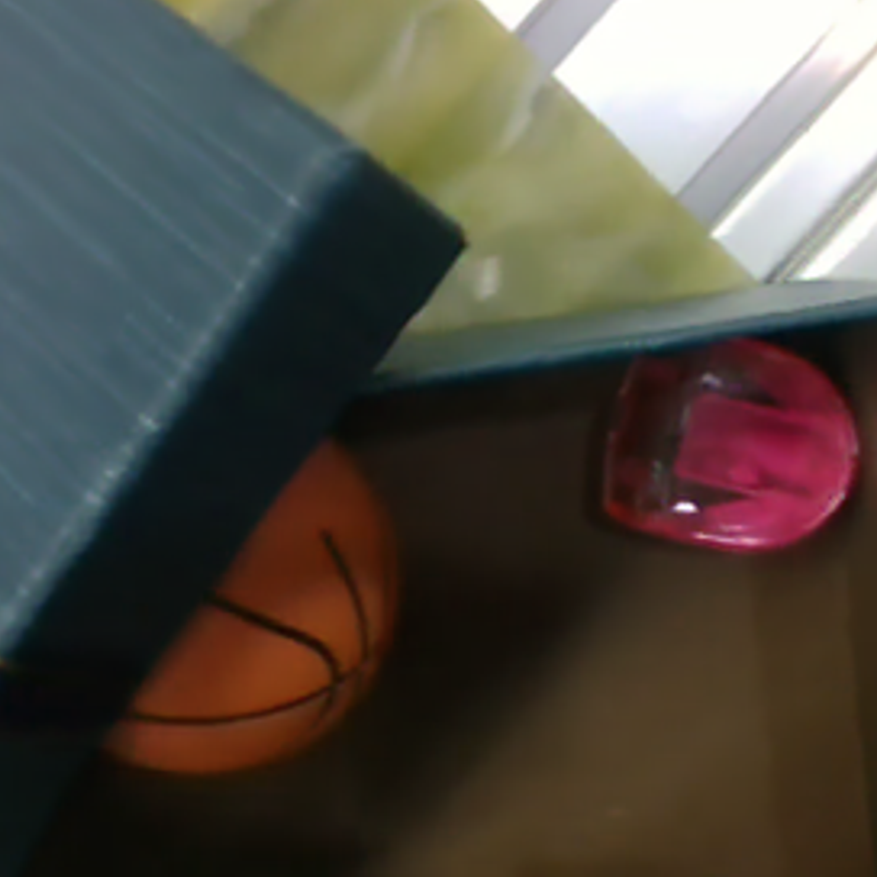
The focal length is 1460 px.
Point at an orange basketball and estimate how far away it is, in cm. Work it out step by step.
Position in the image: (262, 672)
Edges: (191, 772), (382, 512)
Span in the image = √((382 − 191)² + (772 − 512)²) = 323 px
True span ≈ 4.8 cm
Distance from the camera = focal length × true span ÷ span in the image = 1460 × 4.8 ÷ 323 = 21.7 cm
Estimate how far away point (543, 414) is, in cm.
26.2
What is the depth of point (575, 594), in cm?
26.9
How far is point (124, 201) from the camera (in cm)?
15.9
